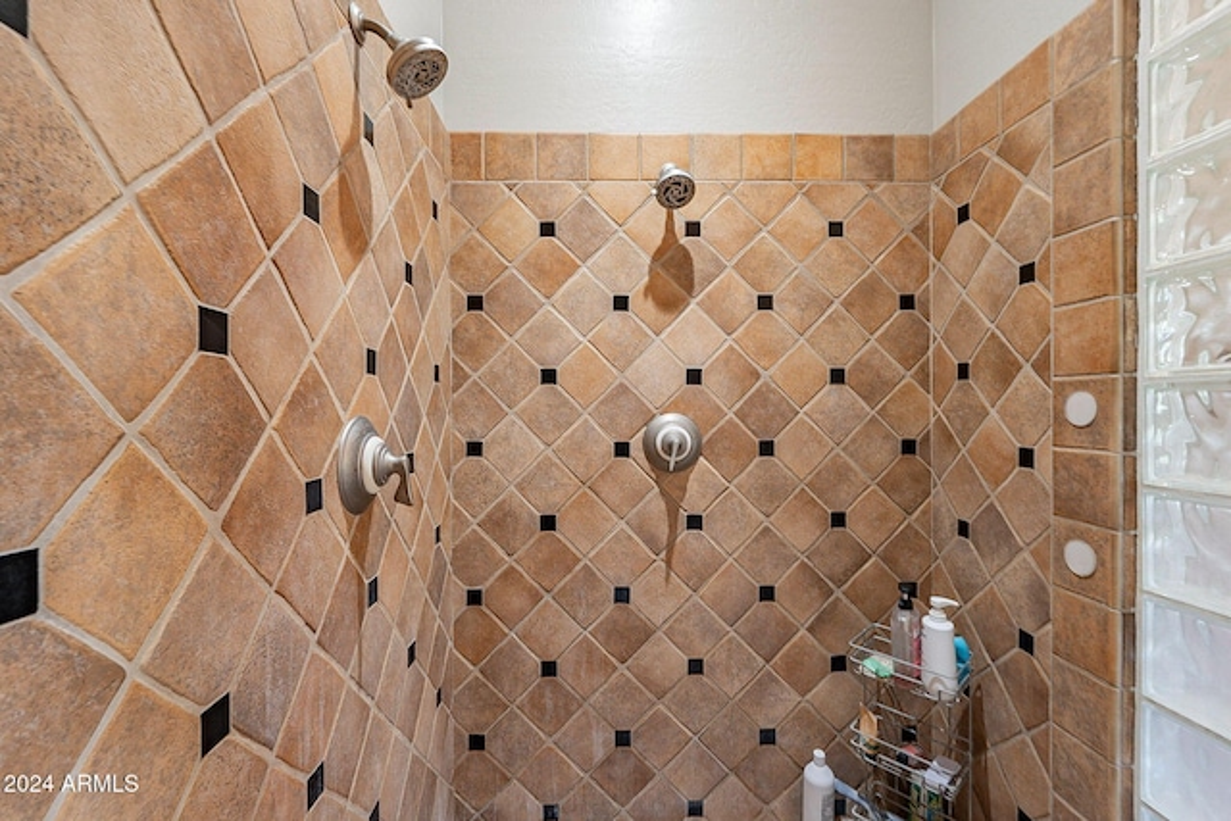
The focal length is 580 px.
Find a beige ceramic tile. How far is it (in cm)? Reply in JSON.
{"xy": [122, 554], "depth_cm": 51.1}
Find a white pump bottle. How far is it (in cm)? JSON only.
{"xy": [939, 650], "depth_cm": 106.0}
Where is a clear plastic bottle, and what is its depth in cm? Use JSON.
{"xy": [904, 635], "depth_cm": 115.2}
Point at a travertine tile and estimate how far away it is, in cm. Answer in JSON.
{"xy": [116, 312], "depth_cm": 51.1}
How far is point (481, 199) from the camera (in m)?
1.254
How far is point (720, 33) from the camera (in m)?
1.253
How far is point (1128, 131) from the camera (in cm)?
86.5
